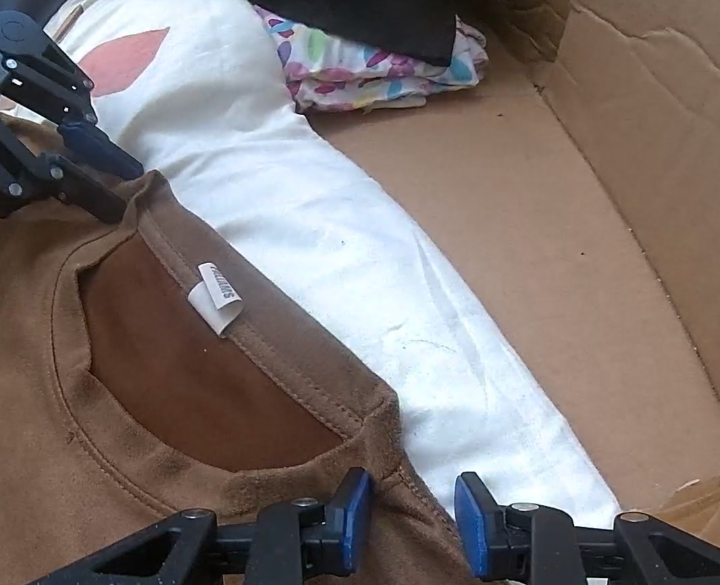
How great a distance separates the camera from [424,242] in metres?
0.225

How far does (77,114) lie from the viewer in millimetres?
240

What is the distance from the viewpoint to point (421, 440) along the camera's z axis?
159mm

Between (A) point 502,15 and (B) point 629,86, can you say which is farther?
(A) point 502,15

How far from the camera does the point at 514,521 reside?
9.1 centimetres

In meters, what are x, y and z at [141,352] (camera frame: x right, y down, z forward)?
(-0.086, 0.021, 0.184)

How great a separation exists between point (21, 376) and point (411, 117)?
278 millimetres

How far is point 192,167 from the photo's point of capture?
0.846 feet

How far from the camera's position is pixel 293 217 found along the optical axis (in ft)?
0.725

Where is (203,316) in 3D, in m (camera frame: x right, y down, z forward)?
(-0.060, 0.008, 0.188)

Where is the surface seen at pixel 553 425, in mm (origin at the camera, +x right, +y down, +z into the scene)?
(68, 46, 164)

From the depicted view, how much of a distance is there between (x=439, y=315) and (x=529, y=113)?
0.710 feet

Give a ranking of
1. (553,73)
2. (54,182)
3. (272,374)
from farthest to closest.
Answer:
(553,73) → (54,182) → (272,374)

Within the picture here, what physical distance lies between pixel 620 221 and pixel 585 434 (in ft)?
0.455

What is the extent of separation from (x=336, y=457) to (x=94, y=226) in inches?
7.11

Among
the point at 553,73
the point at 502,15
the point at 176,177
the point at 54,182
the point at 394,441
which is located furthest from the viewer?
the point at 502,15

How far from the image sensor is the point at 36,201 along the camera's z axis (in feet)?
0.757

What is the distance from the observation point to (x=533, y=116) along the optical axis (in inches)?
12.92

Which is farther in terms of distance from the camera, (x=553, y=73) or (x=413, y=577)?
(x=553, y=73)

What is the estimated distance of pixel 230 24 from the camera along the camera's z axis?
0.924 ft

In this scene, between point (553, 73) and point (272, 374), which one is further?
point (553, 73)

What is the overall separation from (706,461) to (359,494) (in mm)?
159

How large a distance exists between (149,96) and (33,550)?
0.241 meters
